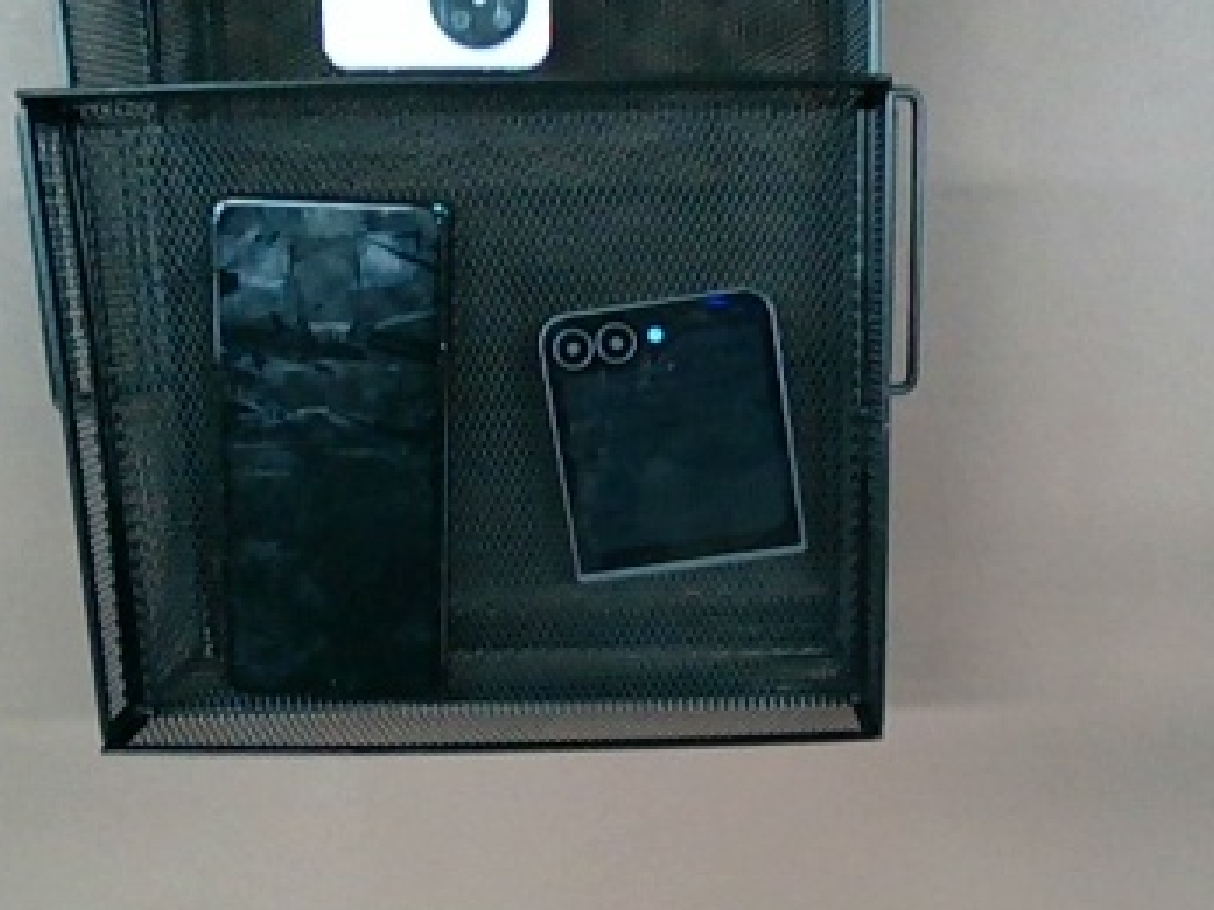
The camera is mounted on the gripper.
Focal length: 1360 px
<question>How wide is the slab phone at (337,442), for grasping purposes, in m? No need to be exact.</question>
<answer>0.07 m.</answer>
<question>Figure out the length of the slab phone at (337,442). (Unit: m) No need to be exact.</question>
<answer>0.15 m.</answer>
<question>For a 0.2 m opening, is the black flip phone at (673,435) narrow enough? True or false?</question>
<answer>True.</answer>
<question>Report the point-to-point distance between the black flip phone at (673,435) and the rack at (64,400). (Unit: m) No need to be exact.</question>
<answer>0.18 m.</answer>
